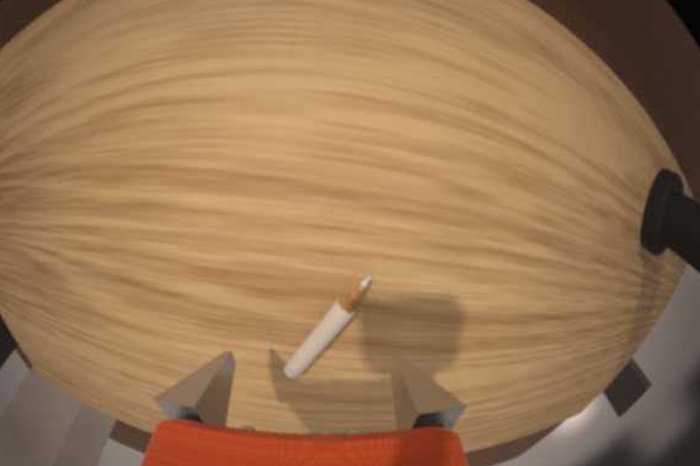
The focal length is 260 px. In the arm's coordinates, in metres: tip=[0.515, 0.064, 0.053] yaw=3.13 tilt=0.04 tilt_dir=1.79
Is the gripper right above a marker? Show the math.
Marker: at (325, 330)
Spot straight below the gripper: (313, 312)
Error right in the picture ≈ 0.007 m
Error up in the picture ≈ -0.005 m
Picture right, in the arm's axes = (cos(yaw), sin(yaw)) = (cos(3.13), sin(3.13)) = (-1.000, 0.012)
Picture up, in the arm's axes = (-sin(yaw), cos(yaw)) = (-0.012, -1.000)
Move = error right × picture right + error up × picture up = 0.007 × (-1.000, 0.012) + (-0.005) × (-0.012, -1.000) = (-0.007, 0.005) m
New position = tip + move = (0.515, 0.064) + (-0.007, 0.005) = (0.508, 0.069) m
Length of the move = √((-0.007)² + 0.005²) = 0.009 m
Lined up (within 0.02 m)? 0.009 < 0.02, so yes
